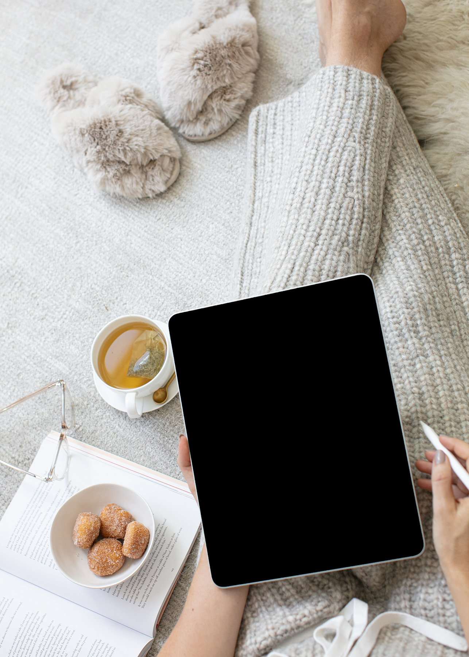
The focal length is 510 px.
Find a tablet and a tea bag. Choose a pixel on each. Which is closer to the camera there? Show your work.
Tablet: at (295, 434), depth ≈ 47.8 cm
Tea bag: at (147, 354), depth ≈ 60.5 cm
Comparison: 47.8 < 60.5
Closer: tablet
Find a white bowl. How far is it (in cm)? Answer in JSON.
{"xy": [96, 504], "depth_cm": 58.4}
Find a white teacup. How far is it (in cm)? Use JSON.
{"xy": [142, 392], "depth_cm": 59.0}
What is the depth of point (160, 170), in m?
0.71
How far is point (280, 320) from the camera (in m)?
0.47
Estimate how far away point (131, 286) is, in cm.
70.4
